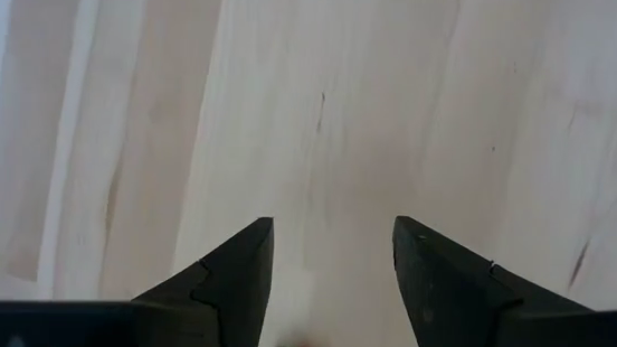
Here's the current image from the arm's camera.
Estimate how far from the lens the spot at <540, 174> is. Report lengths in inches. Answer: 8.1
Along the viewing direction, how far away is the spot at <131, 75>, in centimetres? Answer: 22.9
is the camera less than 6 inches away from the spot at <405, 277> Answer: Yep.
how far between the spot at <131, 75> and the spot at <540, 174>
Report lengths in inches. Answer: 10.0
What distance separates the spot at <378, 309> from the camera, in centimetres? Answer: 22.1
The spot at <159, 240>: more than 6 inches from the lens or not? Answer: Yep.
